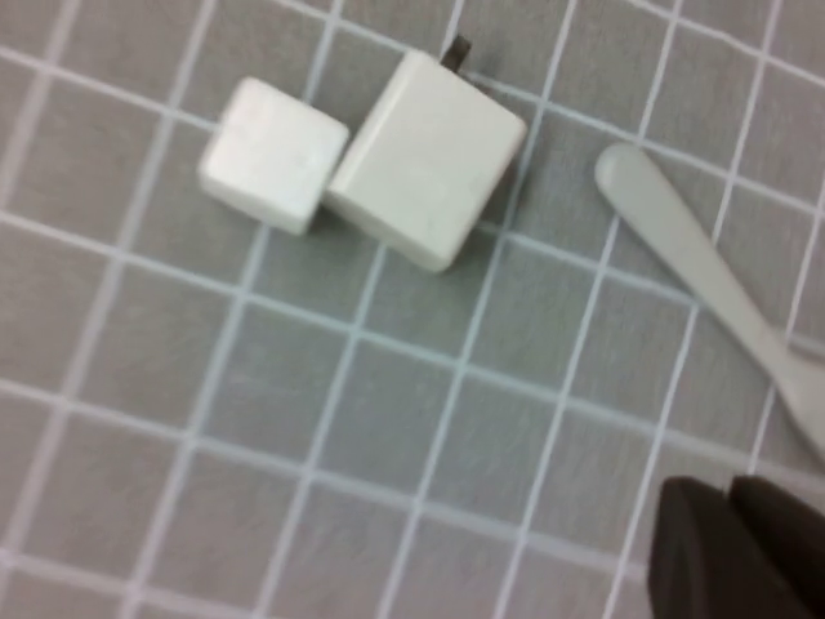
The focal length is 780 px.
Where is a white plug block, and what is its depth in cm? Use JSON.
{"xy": [273, 151], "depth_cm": 23.6}
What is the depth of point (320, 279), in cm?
26.4
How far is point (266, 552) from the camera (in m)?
0.257
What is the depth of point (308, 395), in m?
0.262
